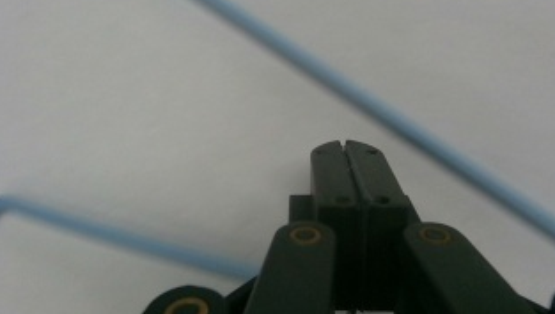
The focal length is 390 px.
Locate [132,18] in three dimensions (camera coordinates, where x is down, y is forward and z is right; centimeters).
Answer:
(-5.2, 14.8, -5.4)

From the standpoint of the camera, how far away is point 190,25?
0.470 feet

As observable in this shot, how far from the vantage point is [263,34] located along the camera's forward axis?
13.8 centimetres

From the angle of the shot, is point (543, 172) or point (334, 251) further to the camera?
point (543, 172)

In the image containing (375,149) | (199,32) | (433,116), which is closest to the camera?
(375,149)

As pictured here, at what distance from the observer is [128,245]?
0.433 ft

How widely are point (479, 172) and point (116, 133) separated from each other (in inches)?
4.84

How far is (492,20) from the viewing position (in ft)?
0.41

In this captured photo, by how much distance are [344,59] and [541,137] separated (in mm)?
67

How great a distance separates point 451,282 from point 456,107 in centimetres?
8.3

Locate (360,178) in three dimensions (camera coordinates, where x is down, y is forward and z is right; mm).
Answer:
(4, 79, 17)

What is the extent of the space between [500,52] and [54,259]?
0.17 meters

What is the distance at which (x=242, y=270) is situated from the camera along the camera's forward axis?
12.4 centimetres

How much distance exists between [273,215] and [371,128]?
1.67 inches

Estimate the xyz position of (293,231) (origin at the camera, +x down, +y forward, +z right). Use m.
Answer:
(0.013, 0.069, 0.003)

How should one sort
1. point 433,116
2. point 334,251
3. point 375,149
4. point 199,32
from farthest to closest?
point 199,32
point 433,116
point 375,149
point 334,251

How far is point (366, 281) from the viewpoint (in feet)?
0.23

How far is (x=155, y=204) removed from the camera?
0.13 metres

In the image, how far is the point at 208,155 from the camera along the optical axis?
0.13m

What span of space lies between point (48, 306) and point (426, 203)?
128mm

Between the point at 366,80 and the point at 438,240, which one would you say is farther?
the point at 366,80

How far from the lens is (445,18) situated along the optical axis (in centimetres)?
12.7

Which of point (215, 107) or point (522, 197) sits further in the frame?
point (215, 107)
